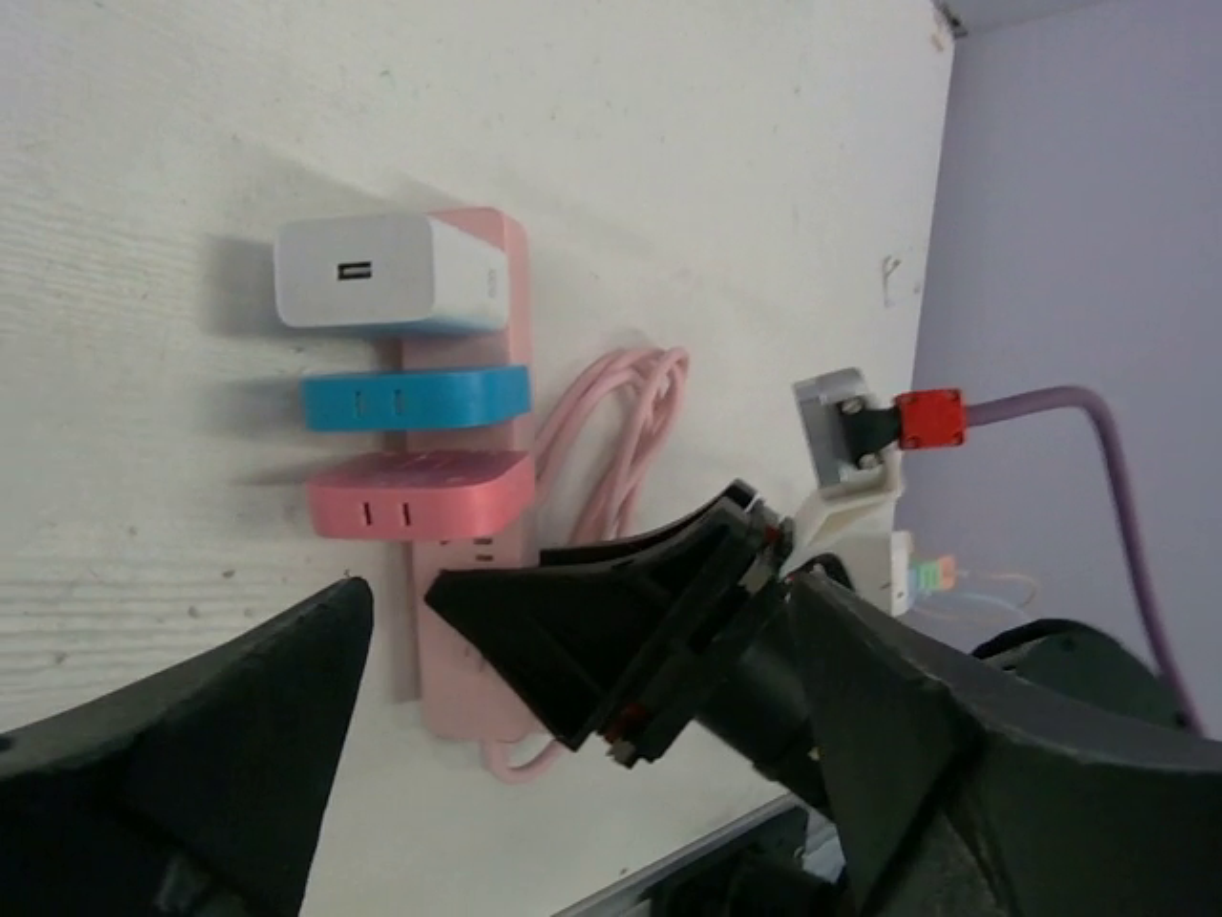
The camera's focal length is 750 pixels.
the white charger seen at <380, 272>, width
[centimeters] 3 centimeters wide.
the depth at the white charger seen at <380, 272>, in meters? The depth is 0.21 meters.
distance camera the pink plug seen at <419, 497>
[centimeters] Depth: 22 centimeters.
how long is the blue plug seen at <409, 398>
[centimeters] My estimate is 7 centimeters.
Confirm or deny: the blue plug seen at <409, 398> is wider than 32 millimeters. No
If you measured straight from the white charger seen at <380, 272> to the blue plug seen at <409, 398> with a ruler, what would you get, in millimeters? 37 millimeters or so.
